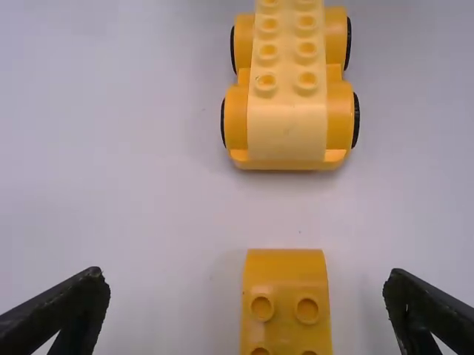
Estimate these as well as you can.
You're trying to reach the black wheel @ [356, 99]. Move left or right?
Should be right.

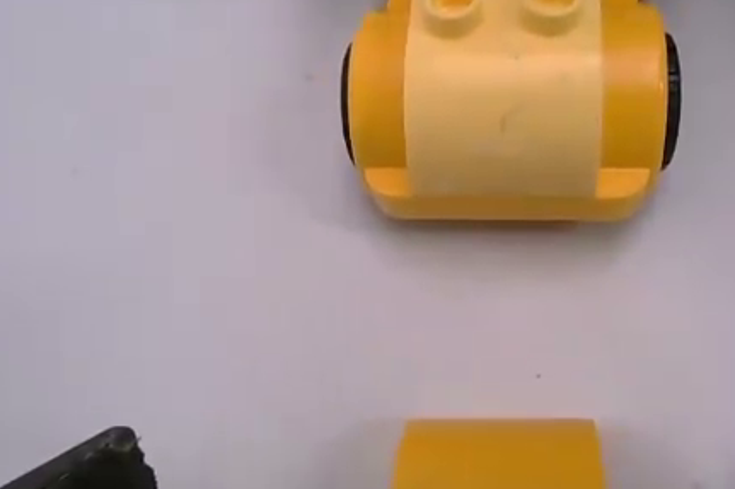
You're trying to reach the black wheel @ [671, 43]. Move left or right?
Should be right.

